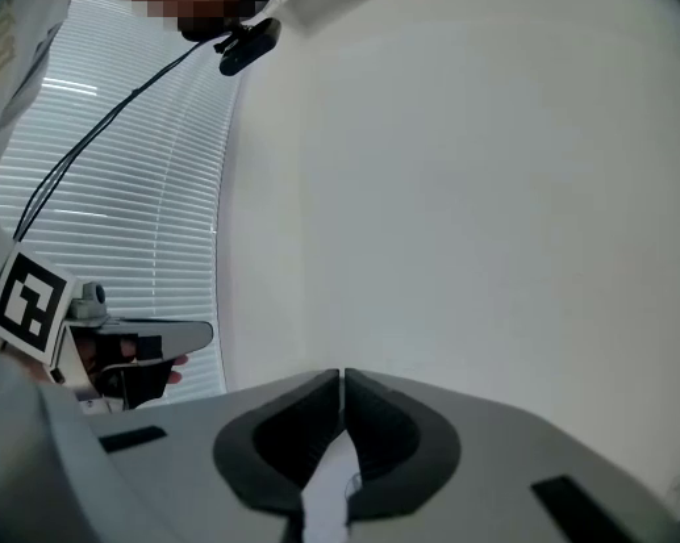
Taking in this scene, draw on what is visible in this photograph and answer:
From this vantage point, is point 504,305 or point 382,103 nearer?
point 504,305

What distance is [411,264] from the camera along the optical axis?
469 millimetres

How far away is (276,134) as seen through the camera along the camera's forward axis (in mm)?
670

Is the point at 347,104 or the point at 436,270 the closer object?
the point at 436,270

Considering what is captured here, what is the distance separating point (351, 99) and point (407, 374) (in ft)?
2.993

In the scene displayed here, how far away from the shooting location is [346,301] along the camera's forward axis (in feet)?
1.898

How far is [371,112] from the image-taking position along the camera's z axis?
547 millimetres

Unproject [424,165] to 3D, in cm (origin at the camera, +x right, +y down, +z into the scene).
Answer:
(21.4, -27.3, 45.1)

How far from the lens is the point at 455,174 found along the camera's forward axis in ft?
1.329

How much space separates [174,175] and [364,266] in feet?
1.893

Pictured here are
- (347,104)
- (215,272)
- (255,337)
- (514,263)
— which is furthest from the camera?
(347,104)

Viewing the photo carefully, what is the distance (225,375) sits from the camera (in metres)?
0.444

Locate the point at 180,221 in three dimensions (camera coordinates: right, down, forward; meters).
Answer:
(-0.405, -0.129, 0.422)

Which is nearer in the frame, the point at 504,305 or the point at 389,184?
the point at 504,305

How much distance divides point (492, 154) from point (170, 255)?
2.604 ft

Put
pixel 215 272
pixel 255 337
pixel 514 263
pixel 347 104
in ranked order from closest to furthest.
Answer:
1. pixel 514 263
2. pixel 215 272
3. pixel 255 337
4. pixel 347 104

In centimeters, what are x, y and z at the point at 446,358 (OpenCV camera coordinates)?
(24.6, 20.0, 40.3)

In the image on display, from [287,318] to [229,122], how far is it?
688 millimetres

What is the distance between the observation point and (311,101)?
725 mm

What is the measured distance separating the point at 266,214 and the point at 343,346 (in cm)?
48.2

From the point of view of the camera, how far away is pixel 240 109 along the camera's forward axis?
0.548 metres

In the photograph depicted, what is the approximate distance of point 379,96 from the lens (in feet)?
1.739

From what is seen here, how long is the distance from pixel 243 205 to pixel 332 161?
1.078 ft
